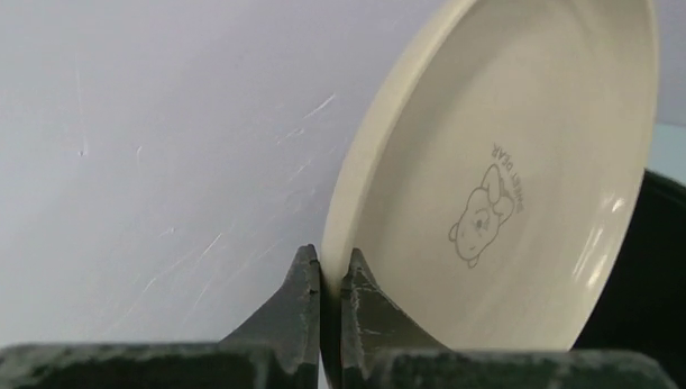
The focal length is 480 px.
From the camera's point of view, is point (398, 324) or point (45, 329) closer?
point (398, 324)

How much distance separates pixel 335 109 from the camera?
45.9 centimetres

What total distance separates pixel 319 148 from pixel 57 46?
0.758 feet

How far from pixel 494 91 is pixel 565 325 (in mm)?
134

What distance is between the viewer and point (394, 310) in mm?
94

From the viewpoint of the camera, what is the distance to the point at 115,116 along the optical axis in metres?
0.34

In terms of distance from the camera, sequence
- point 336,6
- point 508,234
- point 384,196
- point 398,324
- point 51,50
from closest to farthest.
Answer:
point 398,324, point 384,196, point 508,234, point 51,50, point 336,6

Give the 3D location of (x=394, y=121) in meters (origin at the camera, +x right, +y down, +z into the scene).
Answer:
(0.012, -0.016, 0.110)

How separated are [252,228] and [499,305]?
27.6 centimetres

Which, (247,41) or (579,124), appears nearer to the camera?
(579,124)

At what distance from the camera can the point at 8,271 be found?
0.33 m

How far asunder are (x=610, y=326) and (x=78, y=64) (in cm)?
45.3

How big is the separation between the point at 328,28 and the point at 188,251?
228 mm

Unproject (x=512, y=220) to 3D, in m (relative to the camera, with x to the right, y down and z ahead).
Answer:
(0.073, 0.011, 0.208)

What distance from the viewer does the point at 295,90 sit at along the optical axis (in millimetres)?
425

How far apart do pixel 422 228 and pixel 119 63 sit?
0.26 metres

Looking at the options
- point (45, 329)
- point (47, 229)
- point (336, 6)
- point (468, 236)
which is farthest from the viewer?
point (336, 6)

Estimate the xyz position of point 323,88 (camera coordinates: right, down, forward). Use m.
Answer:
(-0.018, -0.097, 0.442)

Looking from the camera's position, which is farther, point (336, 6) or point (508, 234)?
point (336, 6)

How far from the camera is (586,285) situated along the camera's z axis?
0.783 feet

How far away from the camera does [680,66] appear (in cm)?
56.3

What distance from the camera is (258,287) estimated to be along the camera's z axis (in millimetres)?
476

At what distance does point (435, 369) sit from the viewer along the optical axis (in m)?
0.03
